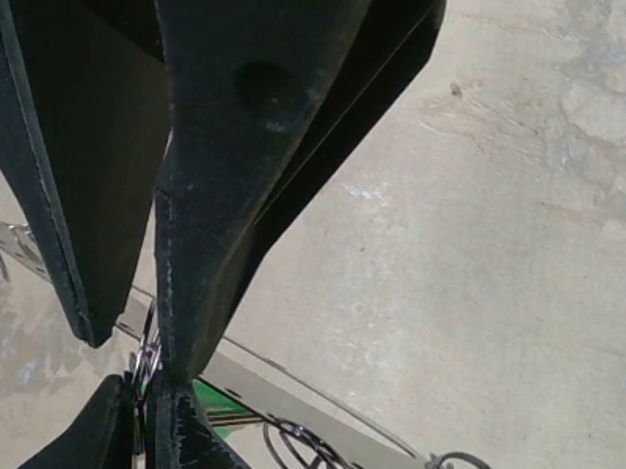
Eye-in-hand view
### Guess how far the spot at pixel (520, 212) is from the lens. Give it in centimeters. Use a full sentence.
The depth of the spot at pixel (520, 212) is 35.7 cm.

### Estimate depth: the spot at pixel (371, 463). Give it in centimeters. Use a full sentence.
The spot at pixel (371, 463) sits 33.6 cm from the camera.

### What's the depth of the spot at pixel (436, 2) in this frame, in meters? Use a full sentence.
The spot at pixel (436, 2) appears at a camera distance of 0.103 m.

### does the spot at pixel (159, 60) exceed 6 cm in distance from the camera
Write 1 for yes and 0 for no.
1

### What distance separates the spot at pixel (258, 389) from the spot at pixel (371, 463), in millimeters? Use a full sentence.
The straight-line distance between the spot at pixel (258, 389) and the spot at pixel (371, 463) is 74 mm.

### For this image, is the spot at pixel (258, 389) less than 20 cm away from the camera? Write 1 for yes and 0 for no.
0

